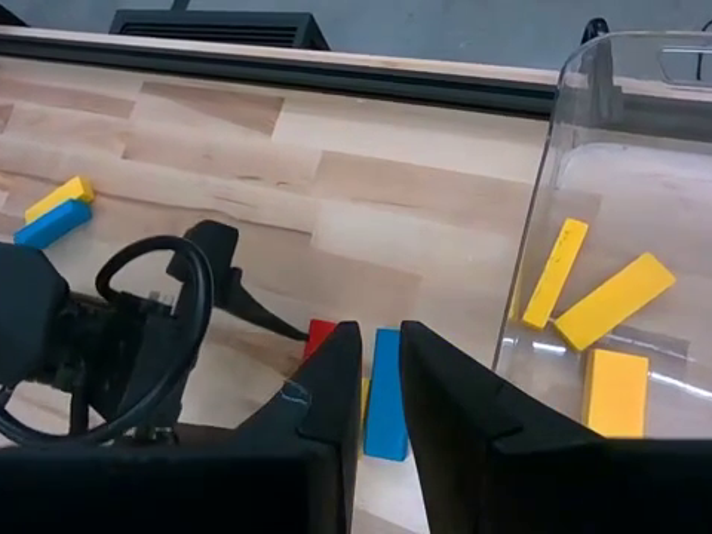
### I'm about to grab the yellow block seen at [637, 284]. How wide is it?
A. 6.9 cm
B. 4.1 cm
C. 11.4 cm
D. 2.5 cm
D

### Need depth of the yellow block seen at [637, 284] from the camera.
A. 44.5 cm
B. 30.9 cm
B

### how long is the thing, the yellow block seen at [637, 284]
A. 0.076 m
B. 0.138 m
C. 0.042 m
A

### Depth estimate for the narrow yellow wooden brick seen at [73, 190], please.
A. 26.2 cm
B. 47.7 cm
B

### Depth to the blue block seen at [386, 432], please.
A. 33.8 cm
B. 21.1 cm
A

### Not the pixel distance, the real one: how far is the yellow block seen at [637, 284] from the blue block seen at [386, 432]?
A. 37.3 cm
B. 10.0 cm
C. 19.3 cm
C

